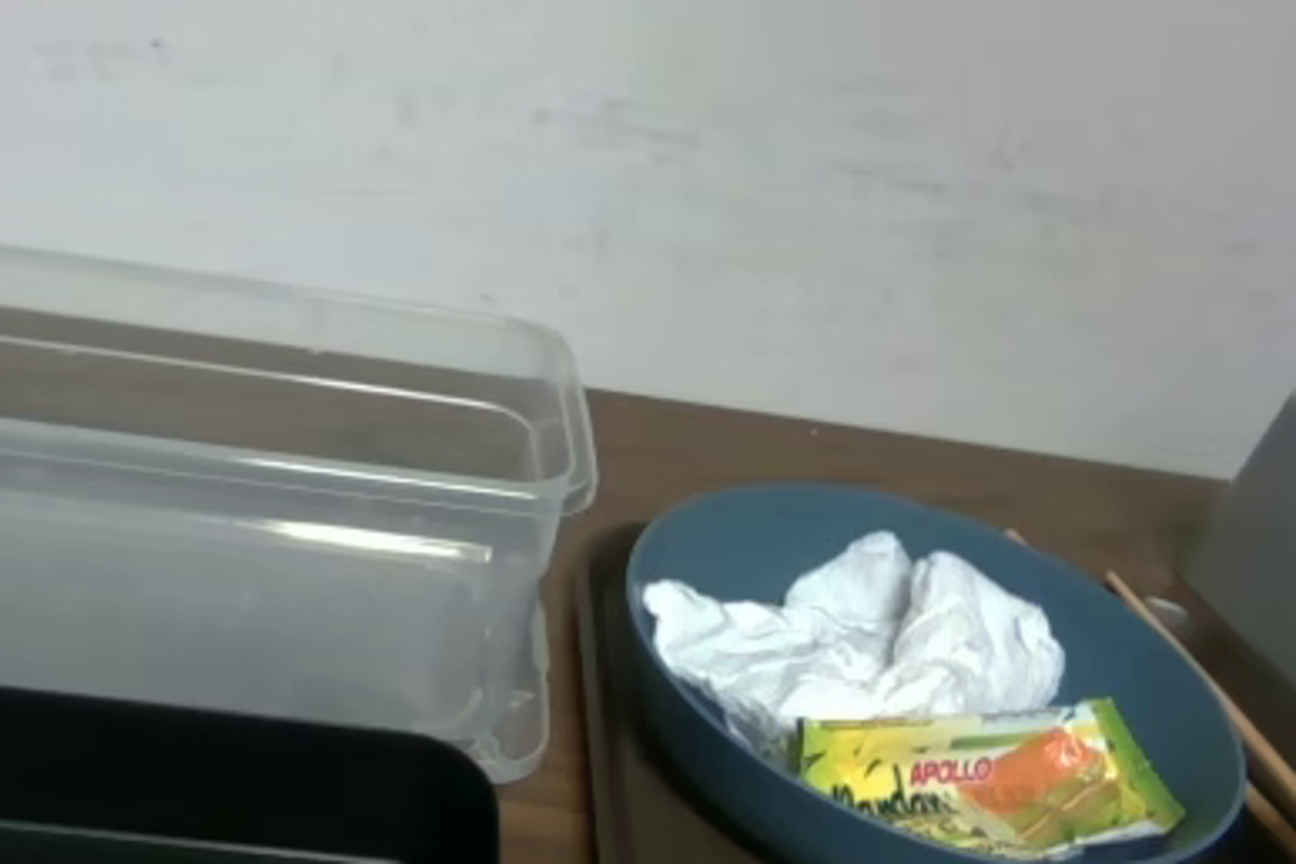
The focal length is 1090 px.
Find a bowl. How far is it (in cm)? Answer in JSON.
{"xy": [741, 540], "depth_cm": 43.4}
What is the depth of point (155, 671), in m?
0.33
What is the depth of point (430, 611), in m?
0.31
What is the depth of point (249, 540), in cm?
29.9
